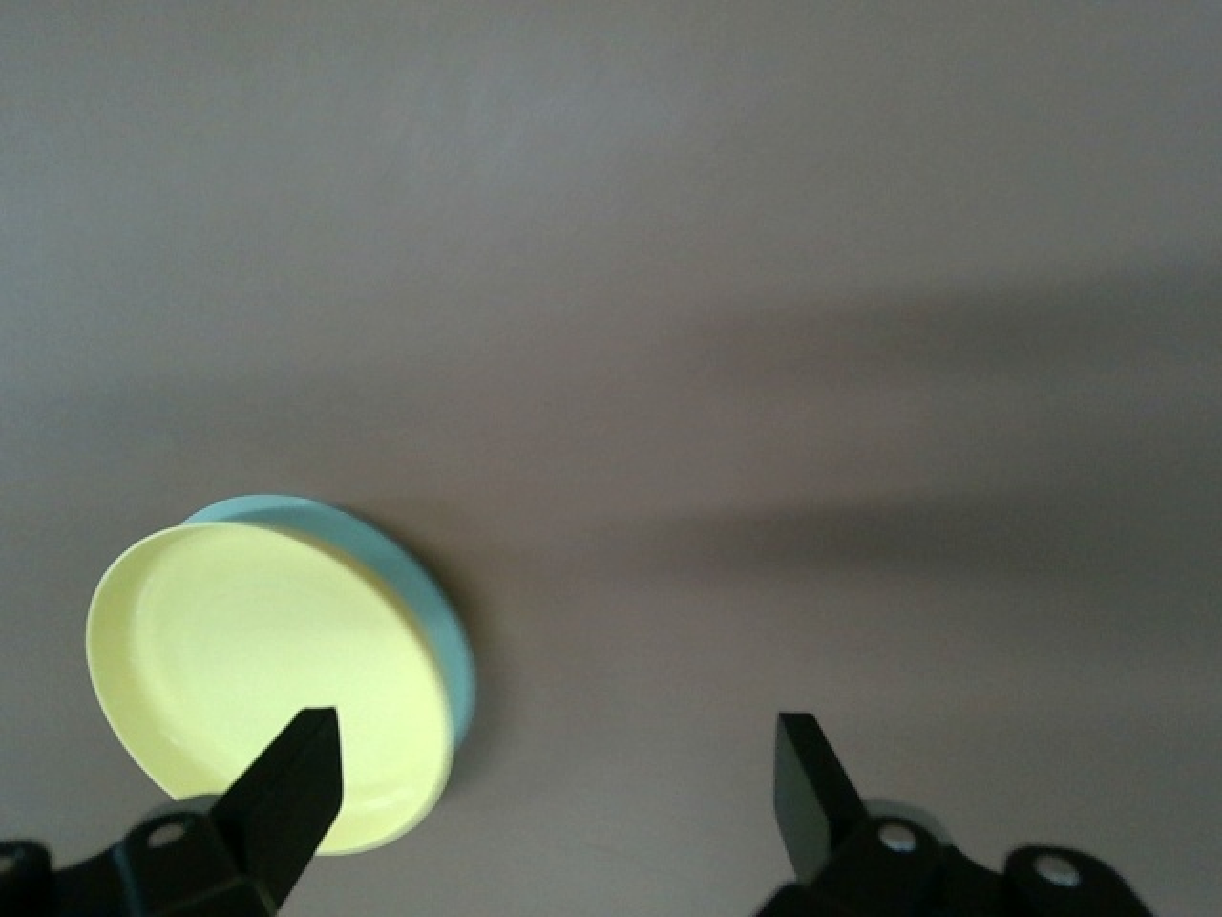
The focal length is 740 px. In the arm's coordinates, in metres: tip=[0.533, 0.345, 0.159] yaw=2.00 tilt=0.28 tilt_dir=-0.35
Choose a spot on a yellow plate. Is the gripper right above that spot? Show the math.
Yellow plate: pixel (226, 625)
Going straight down, the gripper lands at: (659, 487)
Error right in the picture ≈ -0.215 m
Error up in the picture ≈ -0.081 m
Picture right, in the arm's axes = (cos(yaw), sin(yaw)) = (cos(2.00), sin(2.00)) = (-0.416, 0.909)
Picture up, in the arm's axes = (-sin(yaw), cos(yaw)) = (-0.909, -0.416)
Move = error right × picture right + error up × picture up = -0.215 × (-0.416, 0.909) + (-0.081) × (-0.909, -0.416) = (0.163, -0.162) m
Target = tip + move = (0.533, 0.345) + (0.163, -0.162) = (0.696, 0.183) m
Distance to move = √(0.163² + (-0.162)²) = 0.230 m
Lined up (within 0.02 m)? 0.230 ≥ 0.02, so no
